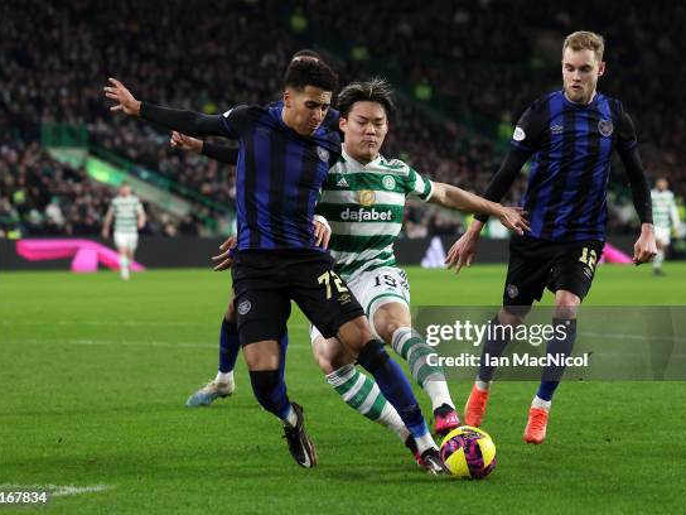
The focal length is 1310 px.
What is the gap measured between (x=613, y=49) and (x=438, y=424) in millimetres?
46520

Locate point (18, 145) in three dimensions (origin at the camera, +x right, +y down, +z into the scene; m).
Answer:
(-8.31, -2.86, 33.40)

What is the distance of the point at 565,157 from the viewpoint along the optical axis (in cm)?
769

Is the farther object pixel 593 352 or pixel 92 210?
pixel 92 210

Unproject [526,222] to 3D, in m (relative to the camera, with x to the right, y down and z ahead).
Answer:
(1.07, -0.20, 7.61)

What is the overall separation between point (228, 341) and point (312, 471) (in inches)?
103

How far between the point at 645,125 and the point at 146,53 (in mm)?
18271

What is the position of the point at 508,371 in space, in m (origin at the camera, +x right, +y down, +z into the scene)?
(1.31, 0.90, 10.31)

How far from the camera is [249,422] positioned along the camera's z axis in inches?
322

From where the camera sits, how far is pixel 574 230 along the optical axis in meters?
7.70

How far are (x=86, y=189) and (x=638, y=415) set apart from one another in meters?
25.7

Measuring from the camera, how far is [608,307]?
17394mm

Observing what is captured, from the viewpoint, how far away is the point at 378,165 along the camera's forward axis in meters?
7.24

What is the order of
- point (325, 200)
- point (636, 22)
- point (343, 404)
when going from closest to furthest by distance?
point (325, 200), point (343, 404), point (636, 22)

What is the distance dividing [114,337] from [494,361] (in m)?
6.86

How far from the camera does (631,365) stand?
1121cm

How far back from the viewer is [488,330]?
319 inches

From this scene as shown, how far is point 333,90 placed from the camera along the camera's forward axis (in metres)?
6.39

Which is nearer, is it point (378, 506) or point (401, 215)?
point (378, 506)

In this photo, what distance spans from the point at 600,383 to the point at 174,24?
106 ft

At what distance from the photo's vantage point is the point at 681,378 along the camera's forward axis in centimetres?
1049

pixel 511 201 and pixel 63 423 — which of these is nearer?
pixel 63 423

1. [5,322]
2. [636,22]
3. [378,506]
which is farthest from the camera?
[636,22]
